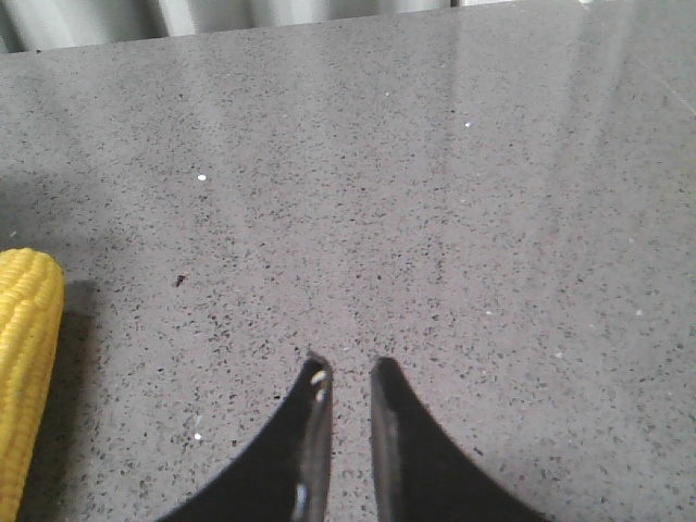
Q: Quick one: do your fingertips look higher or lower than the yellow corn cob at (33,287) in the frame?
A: lower
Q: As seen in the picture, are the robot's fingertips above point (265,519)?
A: yes
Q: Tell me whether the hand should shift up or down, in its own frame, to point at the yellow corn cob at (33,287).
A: down
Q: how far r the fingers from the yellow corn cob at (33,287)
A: 19.6 cm
